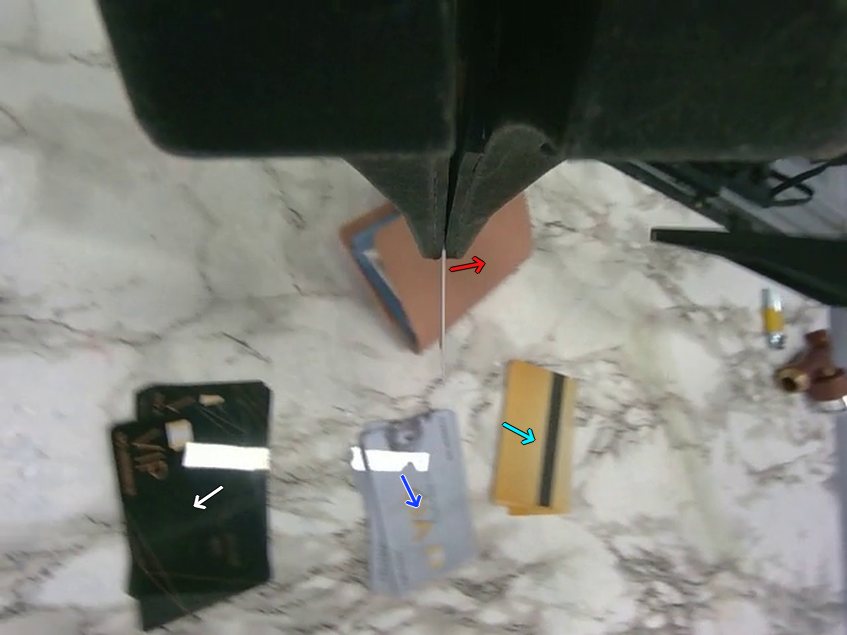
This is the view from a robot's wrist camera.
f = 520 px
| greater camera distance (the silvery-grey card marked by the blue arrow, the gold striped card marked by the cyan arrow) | The gold striped card |
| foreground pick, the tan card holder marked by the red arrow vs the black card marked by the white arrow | The black card |
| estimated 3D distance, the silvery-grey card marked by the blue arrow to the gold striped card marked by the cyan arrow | 3.6 inches |
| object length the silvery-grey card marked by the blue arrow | 3.4 inches |
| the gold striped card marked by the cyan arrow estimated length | 3.6 inches |
